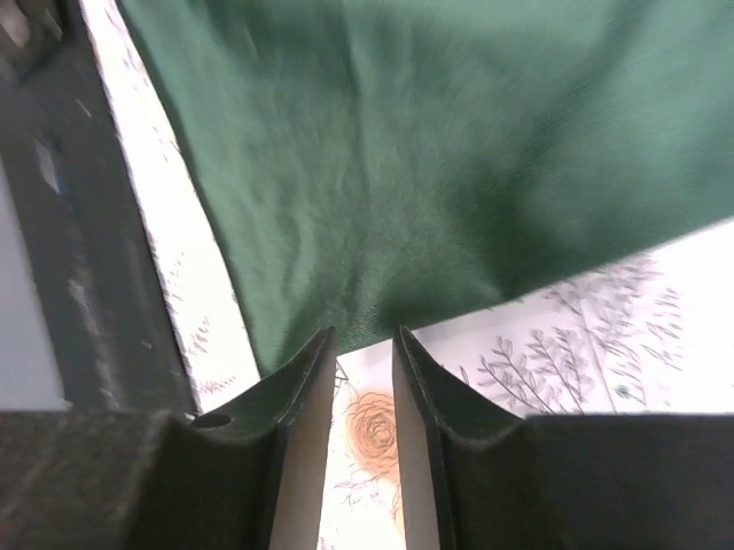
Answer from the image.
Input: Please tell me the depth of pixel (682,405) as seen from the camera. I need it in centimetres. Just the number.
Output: 14.5
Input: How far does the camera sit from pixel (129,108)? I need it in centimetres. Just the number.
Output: 24.6
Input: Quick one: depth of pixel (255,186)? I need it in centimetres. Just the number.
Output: 21.1
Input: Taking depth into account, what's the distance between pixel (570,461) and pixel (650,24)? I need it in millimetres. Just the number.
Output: 145
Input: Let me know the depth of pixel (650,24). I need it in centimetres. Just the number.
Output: 12.8
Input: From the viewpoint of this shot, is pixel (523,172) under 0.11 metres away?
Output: Nope
